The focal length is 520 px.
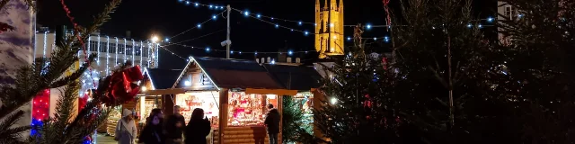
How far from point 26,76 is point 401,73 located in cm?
487

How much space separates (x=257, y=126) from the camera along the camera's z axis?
1497 centimetres

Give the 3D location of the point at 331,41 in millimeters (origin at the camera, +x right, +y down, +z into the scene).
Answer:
(4932, -3407, 59188)

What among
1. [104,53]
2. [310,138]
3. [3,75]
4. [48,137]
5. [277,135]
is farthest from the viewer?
[104,53]

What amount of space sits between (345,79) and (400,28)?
995 millimetres

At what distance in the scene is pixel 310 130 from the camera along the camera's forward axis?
15.9m

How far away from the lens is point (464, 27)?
562 cm

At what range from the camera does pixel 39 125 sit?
195cm

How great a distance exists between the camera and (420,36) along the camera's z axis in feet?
18.7

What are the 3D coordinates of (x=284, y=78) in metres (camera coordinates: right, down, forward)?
(-0.09, 0.20, 15.71)

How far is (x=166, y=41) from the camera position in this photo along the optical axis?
29312mm

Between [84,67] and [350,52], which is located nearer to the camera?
[84,67]

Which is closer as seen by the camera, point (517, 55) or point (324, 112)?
point (517, 55)

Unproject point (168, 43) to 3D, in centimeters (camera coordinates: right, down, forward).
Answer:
(-697, -166, 3061)

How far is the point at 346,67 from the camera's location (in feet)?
23.5

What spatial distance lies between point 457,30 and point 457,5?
376 millimetres

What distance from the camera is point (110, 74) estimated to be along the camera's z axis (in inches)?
94.9

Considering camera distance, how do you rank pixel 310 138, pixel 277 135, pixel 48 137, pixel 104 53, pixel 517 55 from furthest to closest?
pixel 104 53, pixel 277 135, pixel 310 138, pixel 517 55, pixel 48 137

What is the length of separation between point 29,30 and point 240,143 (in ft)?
39.0

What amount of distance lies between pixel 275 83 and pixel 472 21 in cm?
911

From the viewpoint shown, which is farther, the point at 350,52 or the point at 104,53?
the point at 104,53

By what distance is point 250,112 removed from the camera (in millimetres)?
14930

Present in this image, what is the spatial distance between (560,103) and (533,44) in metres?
0.68
